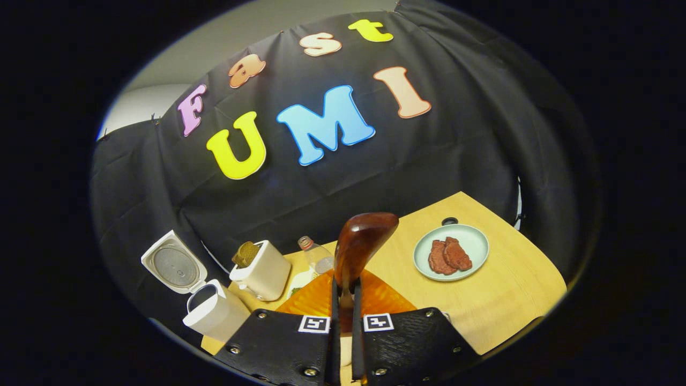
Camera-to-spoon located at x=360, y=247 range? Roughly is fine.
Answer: 8 cm
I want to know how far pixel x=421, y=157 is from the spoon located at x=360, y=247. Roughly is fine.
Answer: 70 cm
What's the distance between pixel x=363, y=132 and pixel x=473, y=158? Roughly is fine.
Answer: 52 cm
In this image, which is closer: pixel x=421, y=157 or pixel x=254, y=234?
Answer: Pixel x=421, y=157
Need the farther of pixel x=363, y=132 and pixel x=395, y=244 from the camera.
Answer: Pixel x=363, y=132
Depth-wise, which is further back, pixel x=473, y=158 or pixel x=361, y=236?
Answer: Pixel x=473, y=158
